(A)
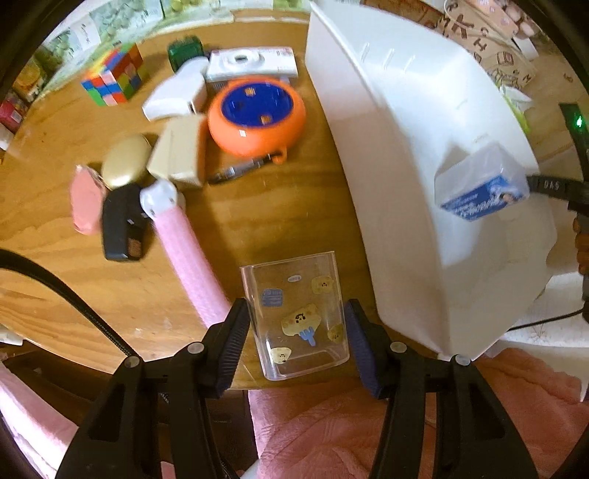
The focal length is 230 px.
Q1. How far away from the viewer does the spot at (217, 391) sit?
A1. roughly 2.4 in

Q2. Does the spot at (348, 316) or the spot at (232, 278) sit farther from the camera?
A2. the spot at (232, 278)

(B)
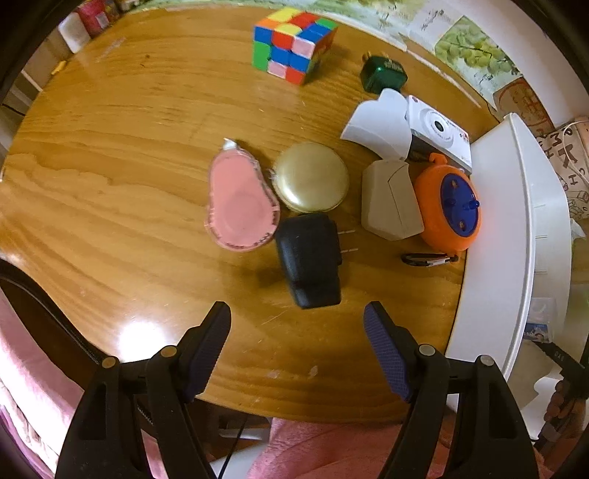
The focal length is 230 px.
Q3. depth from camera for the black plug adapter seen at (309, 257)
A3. roughly 5.4 in

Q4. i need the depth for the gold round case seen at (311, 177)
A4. roughly 5.8 in

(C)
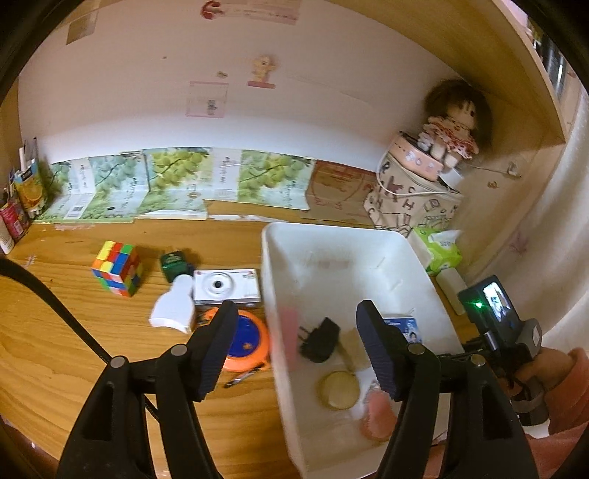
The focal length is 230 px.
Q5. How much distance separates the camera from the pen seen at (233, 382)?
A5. roughly 9.0 in

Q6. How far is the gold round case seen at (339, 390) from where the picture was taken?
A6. roughly 9.4 in

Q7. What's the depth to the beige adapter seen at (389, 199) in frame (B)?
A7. roughly 5.9 in

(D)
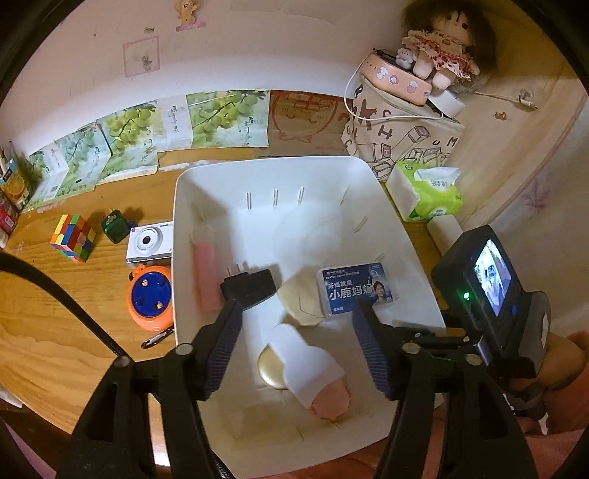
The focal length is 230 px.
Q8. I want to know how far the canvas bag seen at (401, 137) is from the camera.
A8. roughly 12.3 in

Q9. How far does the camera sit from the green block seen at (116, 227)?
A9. roughly 9.9 in

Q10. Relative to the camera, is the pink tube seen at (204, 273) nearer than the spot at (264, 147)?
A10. yes

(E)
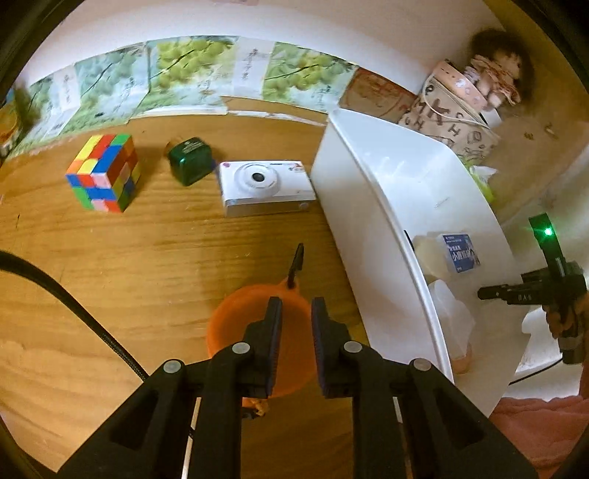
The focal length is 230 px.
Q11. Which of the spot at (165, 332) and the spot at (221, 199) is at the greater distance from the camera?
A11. the spot at (221, 199)

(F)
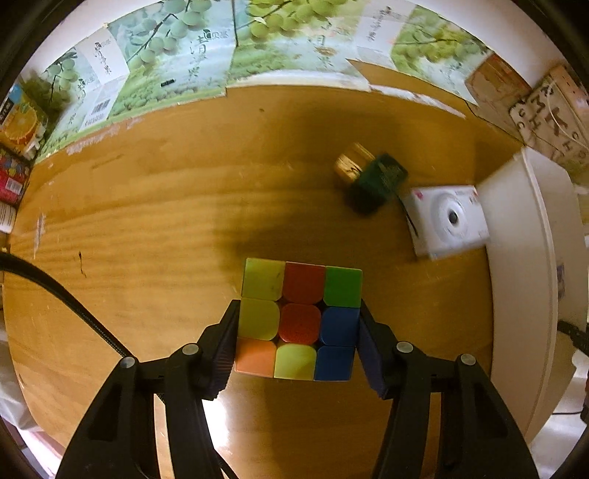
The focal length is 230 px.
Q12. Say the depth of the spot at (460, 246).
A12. roughly 5.8 in

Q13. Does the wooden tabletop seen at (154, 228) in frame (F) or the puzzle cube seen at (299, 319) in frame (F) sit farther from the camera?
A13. the wooden tabletop

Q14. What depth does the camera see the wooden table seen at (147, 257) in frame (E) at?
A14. roughly 6.4 in

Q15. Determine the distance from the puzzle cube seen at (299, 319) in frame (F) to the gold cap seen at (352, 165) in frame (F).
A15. roughly 4.1 in

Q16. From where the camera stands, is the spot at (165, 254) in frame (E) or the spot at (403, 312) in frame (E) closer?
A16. the spot at (403, 312) in frame (E)

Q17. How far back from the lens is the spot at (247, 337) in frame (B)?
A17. roughly 6.0 in

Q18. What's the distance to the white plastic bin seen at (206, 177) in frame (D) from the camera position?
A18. roughly 10.0 in

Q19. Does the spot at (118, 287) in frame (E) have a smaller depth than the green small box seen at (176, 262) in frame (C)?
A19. yes

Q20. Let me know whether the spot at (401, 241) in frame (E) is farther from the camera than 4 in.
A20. yes

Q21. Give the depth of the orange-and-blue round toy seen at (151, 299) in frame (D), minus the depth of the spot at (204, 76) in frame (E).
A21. -2.9 in

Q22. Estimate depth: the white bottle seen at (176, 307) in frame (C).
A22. roughly 9.9 in

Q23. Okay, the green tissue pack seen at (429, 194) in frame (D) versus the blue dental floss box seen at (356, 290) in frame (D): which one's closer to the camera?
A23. the blue dental floss box

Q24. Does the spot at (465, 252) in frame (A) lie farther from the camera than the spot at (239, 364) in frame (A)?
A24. yes

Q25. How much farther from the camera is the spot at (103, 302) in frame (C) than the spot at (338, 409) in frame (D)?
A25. 1.7 in

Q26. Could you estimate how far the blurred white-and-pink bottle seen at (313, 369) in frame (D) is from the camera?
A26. roughly 7.7 in

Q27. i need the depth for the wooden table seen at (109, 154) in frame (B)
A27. roughly 5.5 in

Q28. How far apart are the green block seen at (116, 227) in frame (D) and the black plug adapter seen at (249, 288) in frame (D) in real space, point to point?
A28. roughly 8.6 in

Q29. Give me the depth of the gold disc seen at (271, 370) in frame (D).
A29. roughly 8.1 in

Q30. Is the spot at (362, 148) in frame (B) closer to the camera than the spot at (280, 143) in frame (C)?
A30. yes

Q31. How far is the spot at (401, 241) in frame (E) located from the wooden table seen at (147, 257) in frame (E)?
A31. roughly 7.7 in

